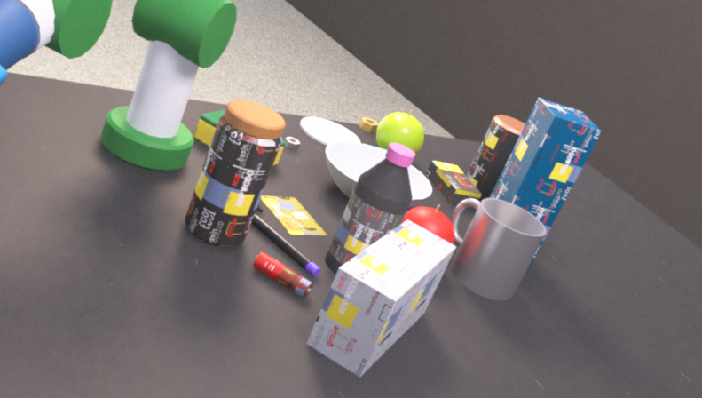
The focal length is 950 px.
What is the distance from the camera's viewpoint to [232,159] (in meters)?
0.970

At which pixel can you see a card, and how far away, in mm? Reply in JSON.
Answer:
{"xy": [293, 216], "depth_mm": 1149}

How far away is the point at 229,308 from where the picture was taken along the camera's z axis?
0.918m

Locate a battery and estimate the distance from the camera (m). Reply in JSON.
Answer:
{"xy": [283, 274], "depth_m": 0.986}

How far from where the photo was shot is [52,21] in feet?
2.817

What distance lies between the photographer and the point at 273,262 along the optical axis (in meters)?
0.994

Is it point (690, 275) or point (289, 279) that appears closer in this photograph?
point (289, 279)

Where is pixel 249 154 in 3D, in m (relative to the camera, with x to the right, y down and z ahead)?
(-0.103, -0.046, 0.967)

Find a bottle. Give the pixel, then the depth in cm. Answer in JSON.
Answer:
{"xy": [373, 206], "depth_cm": 102.3}

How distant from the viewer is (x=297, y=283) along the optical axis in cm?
98.1

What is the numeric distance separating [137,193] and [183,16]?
20.2cm

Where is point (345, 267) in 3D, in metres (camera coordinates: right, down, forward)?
(-0.005, 0.064, 0.882)

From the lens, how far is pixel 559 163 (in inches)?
48.27

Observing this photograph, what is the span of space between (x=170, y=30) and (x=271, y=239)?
25.8 cm

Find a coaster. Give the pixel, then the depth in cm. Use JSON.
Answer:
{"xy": [327, 131], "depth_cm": 144.8}

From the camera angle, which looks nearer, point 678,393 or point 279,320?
point 279,320

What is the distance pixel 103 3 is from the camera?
35.88 inches

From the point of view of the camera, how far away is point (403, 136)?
1425 millimetres

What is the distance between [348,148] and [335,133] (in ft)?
0.449

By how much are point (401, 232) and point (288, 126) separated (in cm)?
46.3

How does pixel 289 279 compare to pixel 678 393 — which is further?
pixel 678 393
